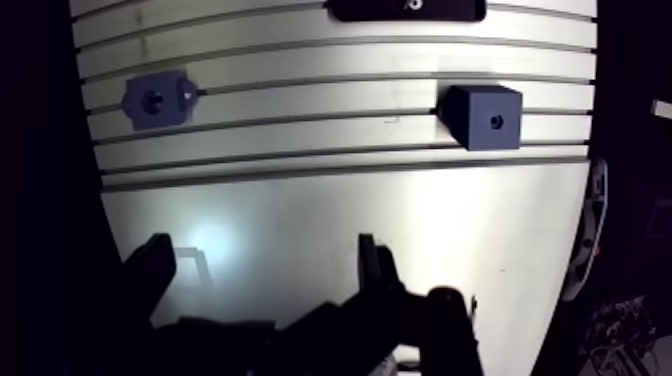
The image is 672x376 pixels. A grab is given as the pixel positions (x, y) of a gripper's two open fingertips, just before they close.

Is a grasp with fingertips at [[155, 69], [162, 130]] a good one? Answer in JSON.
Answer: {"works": true}

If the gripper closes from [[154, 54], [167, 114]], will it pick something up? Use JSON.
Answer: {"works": false, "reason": "finger_hits_object"}

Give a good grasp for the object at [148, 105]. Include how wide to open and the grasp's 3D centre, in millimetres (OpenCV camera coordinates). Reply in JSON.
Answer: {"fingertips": [[158, 68], [168, 130]], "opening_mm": 90, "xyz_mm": [-236, -138, 485]}

